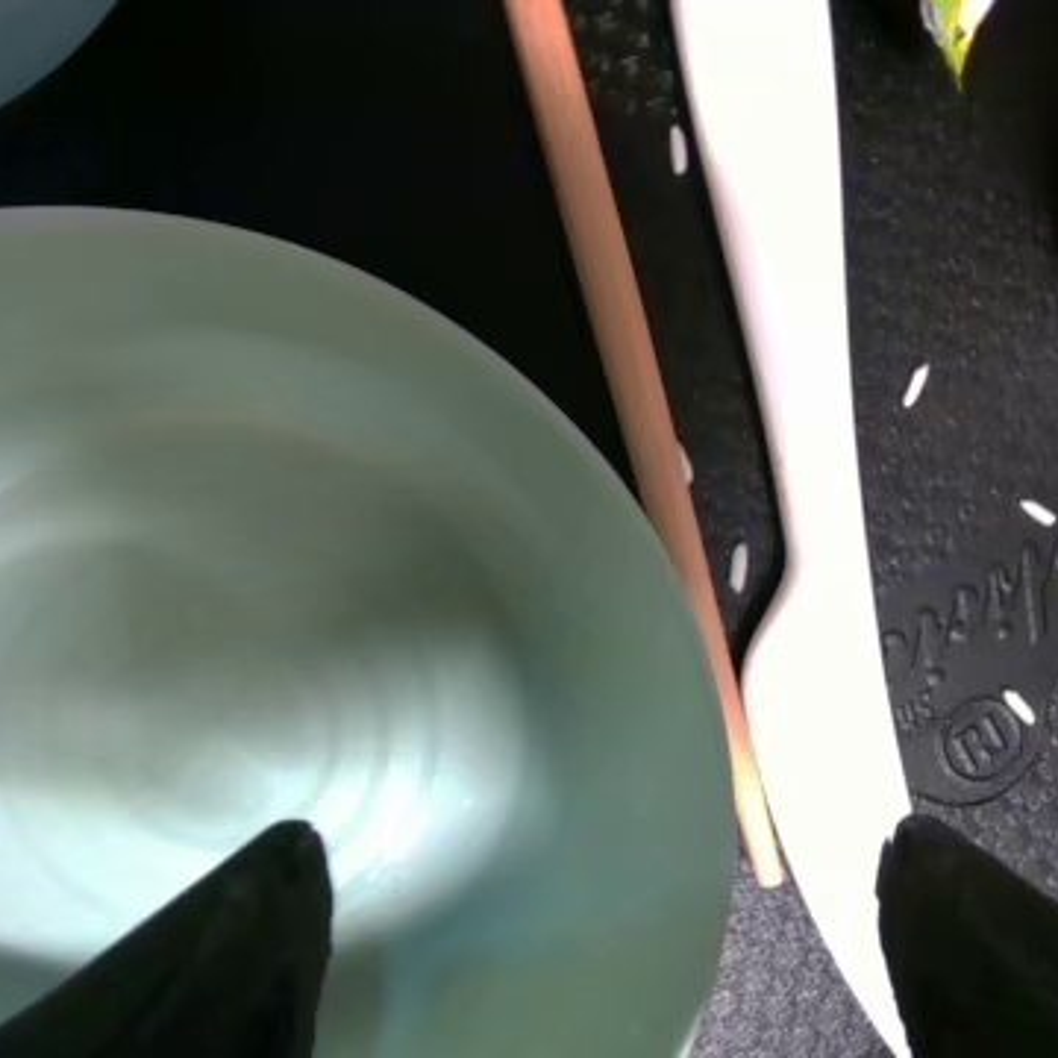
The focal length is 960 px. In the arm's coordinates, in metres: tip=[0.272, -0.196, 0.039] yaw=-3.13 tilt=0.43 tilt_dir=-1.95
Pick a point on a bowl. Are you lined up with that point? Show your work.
Bowl: pixel (86, 454)
Where the gripper would land: (545, 738)
Error right in the picture ≈ -0.055 m
Error up in the picture ≈ 0.041 m
Picture right, in the arm's axes = (cos(yaw), sin(yaw)) = (cos(-3.13), sin(-3.13)) = (-1.000, -0.012)
Picture up, in the arm's axes = (-sin(yaw), cos(yaw)) = (0.012, -1.000)
Move = error right · picture right + error up · picture up = -0.055 · (-1.000, -0.012) + 0.041 · (0.012, -1.000) = (0.055, -0.040) m
New position = tip + move = (0.272, -0.196) + (0.055, -0.040) = (0.327, -0.236) m
Length of the move = √(0.055² + (-0.040)²) = 0.068 m
Lined up (within 0.02 m)? 0.068 ≥ 0.02, so no
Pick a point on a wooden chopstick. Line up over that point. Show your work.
Wooden chopstick: pixel (642, 407)
Where the gripper would land: (545, 738)
Error right in the picture ≈ 0.014 m
Error up in the picture ≈ 0.049 m
Picture right, in the arm's axes = (cos(yaw), sin(yaw)) = (cos(-3.13), sin(-3.13)) = (-1.000, -0.012)
Picture up, in the arm's axes = (-sin(yaw), cos(yaw)) = (0.012, -1.000)
Move = error right · picture right + error up · picture up = 0.014 · (-1.000, -0.012) + 0.049 · (0.012, -1.000) = (-0.013, -0.049) m
New position = tip + move = (0.272, -0.196) + (-0.013, -0.049) = (0.259, -0.245) m
Length of the move = √((-0.013)² + (-0.049)²) = 0.051 m
Lined up before moving (within 0.02 m)? 0.051 ≥ 0.02, so no
